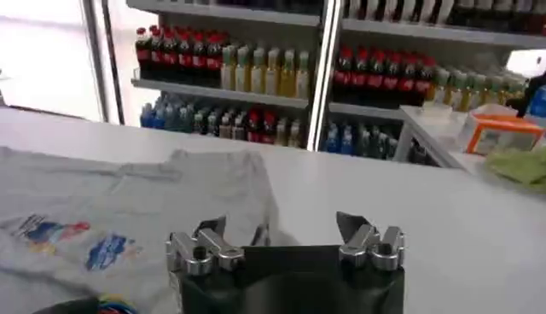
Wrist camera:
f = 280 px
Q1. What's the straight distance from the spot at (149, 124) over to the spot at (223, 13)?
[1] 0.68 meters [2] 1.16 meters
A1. 1

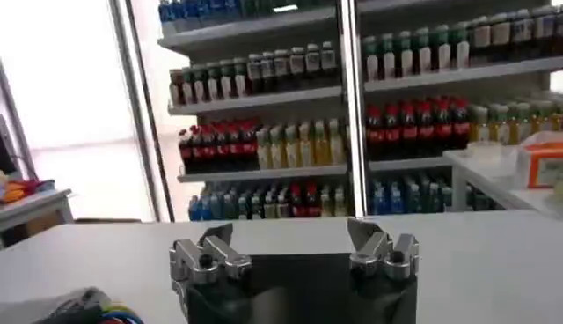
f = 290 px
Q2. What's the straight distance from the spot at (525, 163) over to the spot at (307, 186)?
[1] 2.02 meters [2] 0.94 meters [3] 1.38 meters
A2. 2

